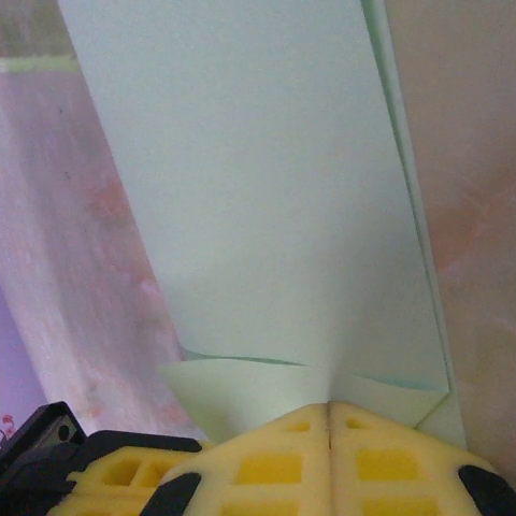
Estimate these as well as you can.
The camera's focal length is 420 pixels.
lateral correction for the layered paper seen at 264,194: left
